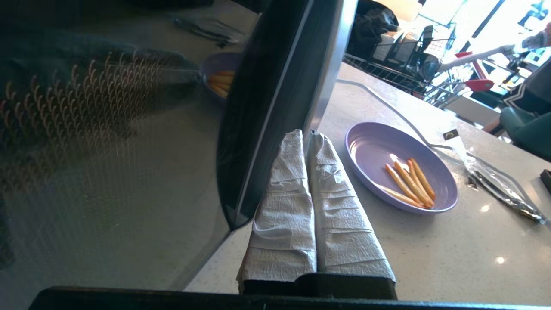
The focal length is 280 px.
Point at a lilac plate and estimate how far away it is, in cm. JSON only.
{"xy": [378, 147], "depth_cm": 49.6}
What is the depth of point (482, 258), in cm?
38.0
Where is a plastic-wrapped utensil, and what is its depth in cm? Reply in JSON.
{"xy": [499, 184], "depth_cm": 52.3}
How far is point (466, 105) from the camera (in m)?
2.191
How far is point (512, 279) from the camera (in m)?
0.367
